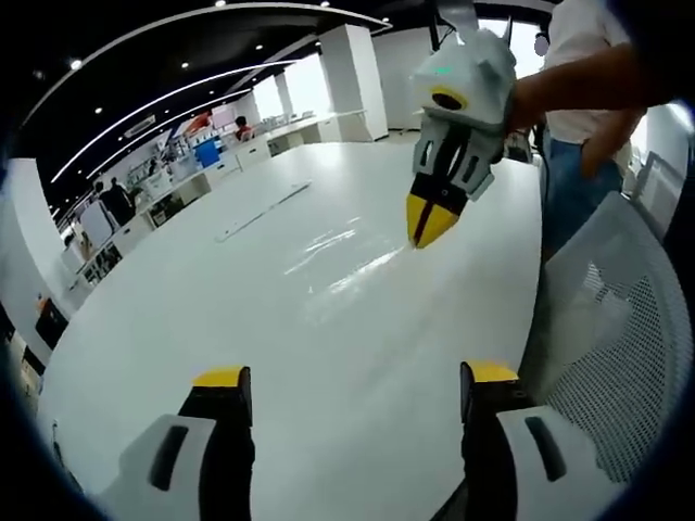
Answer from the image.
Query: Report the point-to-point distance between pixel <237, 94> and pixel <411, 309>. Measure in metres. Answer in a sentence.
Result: Between pixel <237, 94> and pixel <411, 309>, the distance is 7.39 m.
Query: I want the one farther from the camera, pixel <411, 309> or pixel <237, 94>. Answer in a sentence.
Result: Checking pixel <411, 309> against pixel <237, 94>, the farther from the camera turns out to be pixel <237, 94>.
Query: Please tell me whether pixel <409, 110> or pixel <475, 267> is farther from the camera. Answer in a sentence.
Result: Given pixel <409, 110> and pixel <475, 267>, the farther one from the lens is pixel <409, 110>.
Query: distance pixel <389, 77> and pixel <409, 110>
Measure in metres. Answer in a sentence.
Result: distance from pixel <389, 77> to pixel <409, 110> is roughly 0.92 m
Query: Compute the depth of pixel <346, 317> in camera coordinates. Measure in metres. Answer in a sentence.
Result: Relative to the camera, pixel <346, 317> sits at a depth of 0.27 m.
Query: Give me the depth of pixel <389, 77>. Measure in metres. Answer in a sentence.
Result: The camera's distance to pixel <389, 77> comes out to 3.82 m.
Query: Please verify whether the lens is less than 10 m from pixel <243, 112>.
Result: yes
